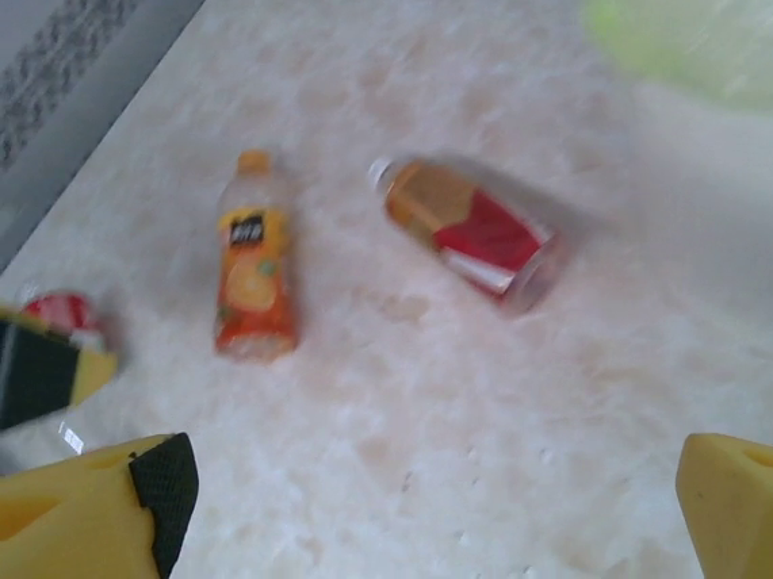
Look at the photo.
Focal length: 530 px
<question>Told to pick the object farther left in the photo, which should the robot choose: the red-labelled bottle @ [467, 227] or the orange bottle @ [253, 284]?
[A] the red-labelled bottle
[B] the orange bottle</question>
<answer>B</answer>
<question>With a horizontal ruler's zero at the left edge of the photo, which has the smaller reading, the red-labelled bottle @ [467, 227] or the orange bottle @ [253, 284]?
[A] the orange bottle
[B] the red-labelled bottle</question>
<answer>A</answer>
